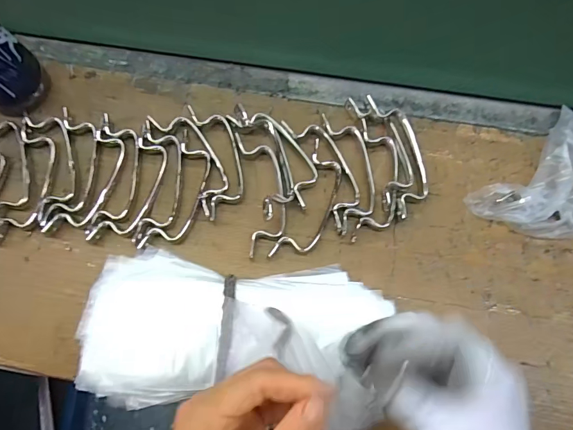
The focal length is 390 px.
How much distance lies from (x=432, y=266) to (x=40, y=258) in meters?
0.38

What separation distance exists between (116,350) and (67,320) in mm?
74

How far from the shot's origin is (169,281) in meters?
0.35

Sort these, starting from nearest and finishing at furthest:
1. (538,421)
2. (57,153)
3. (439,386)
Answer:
(439,386) → (538,421) → (57,153)

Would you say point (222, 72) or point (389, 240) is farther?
point (222, 72)

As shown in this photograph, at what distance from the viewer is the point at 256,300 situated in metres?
0.34

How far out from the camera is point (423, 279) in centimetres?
36.6

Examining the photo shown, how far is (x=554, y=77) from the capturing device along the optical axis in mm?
711

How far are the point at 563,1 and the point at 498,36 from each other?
0.405 feet

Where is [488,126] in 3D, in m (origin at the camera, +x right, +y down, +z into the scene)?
(0.214, -0.094, 0.414)

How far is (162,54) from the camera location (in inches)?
17.64

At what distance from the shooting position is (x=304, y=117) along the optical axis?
0.42m

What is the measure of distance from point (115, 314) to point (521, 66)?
82.6cm

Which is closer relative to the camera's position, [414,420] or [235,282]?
[414,420]

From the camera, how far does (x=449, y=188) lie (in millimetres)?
395

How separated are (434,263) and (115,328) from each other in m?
0.29

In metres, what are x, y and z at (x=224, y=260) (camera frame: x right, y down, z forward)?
(-0.059, 0.043, 0.373)

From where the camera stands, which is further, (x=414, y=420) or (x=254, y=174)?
(x=254, y=174)

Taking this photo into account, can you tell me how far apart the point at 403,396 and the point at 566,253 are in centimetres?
26.3

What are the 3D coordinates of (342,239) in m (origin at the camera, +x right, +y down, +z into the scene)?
(0.055, 0.023, 0.380)

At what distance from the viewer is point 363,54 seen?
98.5 centimetres

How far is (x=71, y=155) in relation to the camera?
0.41m

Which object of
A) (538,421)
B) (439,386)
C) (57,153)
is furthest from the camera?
(57,153)
